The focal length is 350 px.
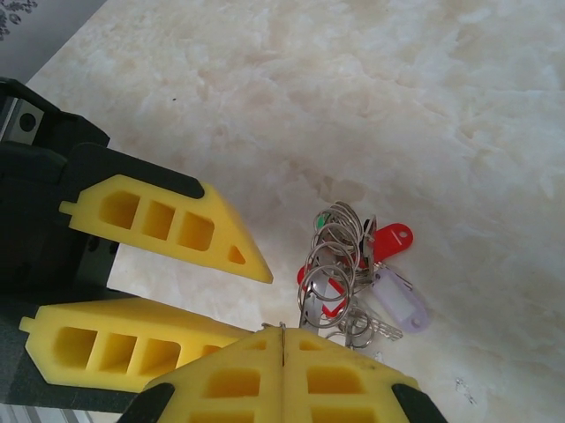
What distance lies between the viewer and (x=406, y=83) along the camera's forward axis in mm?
307

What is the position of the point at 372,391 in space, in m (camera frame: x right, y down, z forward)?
(0.016, 0.031, 0.061)

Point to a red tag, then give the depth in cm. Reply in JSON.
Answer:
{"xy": [393, 238], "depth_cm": 25.4}

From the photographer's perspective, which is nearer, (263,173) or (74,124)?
(74,124)

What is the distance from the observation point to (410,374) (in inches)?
8.87

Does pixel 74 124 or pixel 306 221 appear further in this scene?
pixel 306 221

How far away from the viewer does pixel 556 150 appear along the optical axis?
24.7 centimetres

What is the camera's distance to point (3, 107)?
0.357 feet

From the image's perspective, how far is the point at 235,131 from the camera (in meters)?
0.351

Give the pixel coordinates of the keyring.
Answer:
(335,264)

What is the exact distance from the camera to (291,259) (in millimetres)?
281

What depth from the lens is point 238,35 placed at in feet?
1.326

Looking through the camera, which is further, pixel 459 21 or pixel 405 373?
pixel 459 21

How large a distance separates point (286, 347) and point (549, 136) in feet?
0.905

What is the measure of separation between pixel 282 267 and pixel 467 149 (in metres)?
0.172

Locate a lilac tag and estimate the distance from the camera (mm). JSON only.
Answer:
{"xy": [402, 304], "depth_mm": 243}

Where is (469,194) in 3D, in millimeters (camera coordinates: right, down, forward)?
(138, -16, 255)

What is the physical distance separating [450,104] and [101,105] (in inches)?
15.91

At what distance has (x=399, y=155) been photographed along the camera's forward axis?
284 millimetres

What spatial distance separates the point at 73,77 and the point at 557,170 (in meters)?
0.573
